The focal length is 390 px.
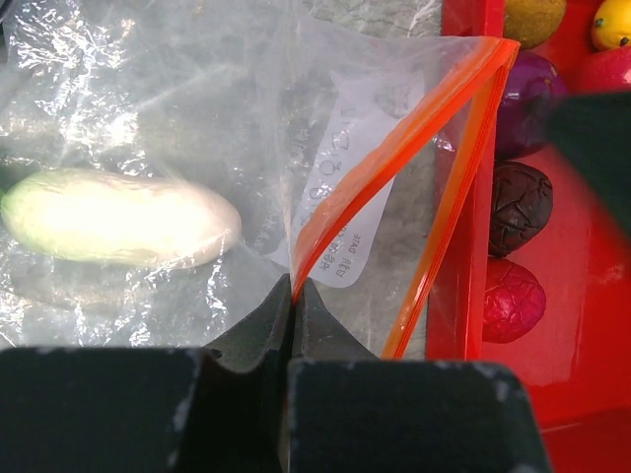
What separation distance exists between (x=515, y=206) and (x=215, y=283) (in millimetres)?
222

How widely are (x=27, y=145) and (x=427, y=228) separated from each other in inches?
11.52

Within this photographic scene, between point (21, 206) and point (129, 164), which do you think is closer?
point (21, 206)

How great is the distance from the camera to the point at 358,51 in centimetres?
29.8

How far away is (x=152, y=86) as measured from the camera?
255mm

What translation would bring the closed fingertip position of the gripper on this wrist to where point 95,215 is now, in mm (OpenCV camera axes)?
(-112, -30, 56)

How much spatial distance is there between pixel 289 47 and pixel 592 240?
0.33 m

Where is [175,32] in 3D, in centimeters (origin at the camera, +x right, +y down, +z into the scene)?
(-9.2, -13.8, 25.5)

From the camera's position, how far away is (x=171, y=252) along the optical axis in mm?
219

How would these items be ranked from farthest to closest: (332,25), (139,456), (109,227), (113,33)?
(332,25)
(113,33)
(109,227)
(139,456)

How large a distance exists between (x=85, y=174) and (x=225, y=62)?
0.391 ft

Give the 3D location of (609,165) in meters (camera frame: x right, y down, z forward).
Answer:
(0.087, -0.022, 0.112)

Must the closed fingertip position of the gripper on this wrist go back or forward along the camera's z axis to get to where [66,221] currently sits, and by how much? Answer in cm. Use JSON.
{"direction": "forward", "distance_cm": 5.5}

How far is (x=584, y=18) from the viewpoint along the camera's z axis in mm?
330

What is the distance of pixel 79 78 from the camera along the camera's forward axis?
24.3 cm

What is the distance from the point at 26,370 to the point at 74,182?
0.701 feet

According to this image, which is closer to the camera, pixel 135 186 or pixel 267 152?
pixel 135 186

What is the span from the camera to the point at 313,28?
0.916ft

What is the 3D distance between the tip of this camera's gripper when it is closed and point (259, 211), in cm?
14.5

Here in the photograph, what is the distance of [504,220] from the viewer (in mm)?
275

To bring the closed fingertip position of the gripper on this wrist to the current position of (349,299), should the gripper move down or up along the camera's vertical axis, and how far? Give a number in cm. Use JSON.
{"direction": "down", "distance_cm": 3.1}

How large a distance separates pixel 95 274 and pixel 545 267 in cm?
37.6

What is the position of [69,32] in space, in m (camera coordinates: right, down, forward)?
(-0.153, -0.130, 0.239)

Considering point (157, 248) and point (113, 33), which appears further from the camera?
point (113, 33)

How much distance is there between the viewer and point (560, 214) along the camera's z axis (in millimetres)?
352

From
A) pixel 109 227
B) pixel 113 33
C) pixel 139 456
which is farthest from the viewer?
pixel 113 33

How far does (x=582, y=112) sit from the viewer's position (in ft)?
0.39
